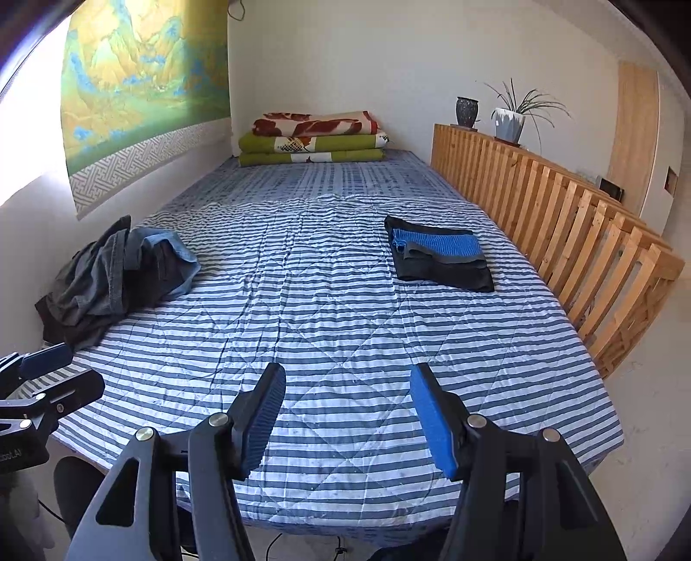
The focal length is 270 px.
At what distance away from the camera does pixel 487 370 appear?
14.84 inches

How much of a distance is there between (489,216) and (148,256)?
108.3cm

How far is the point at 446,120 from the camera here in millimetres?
1579

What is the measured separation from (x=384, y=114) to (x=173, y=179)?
1.467 meters

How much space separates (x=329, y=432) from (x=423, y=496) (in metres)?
0.148

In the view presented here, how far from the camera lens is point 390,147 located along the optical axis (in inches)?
68.98

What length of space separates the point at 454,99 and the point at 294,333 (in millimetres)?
2068

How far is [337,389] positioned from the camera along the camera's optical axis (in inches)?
14.43

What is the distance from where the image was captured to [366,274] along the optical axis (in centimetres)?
56.1

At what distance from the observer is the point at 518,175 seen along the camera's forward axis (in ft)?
2.071

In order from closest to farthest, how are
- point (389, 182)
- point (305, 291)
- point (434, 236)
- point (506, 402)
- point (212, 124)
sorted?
point (506, 402)
point (305, 291)
point (434, 236)
point (389, 182)
point (212, 124)

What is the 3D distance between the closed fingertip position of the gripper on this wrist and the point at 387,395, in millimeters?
253

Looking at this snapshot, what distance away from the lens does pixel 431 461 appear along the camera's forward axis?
0.914ft

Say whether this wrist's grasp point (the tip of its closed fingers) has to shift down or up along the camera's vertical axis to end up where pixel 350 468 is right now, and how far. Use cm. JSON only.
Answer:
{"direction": "down", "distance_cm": 16.8}

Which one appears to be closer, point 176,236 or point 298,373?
point 298,373

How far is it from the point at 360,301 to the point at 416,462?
30.4 cm

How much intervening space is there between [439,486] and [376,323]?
28.5 centimetres

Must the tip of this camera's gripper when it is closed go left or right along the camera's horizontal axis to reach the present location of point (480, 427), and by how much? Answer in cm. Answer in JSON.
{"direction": "right", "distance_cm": 4.2}

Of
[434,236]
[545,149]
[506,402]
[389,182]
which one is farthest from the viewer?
[545,149]

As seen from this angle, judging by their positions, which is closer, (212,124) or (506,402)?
(506,402)

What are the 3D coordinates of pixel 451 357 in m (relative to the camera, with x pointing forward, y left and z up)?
(0.401, -0.169, -0.094)

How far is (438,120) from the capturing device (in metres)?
1.585

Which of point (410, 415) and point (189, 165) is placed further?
point (189, 165)

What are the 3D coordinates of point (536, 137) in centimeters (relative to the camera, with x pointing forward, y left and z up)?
(147.5, -157.1, 134.2)

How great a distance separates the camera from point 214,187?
1.158 meters

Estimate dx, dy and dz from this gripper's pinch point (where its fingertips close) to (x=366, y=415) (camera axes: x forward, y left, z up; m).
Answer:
(0.206, -0.026, -0.119)

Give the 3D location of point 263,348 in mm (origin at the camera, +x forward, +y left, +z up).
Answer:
(421, 137, -80)
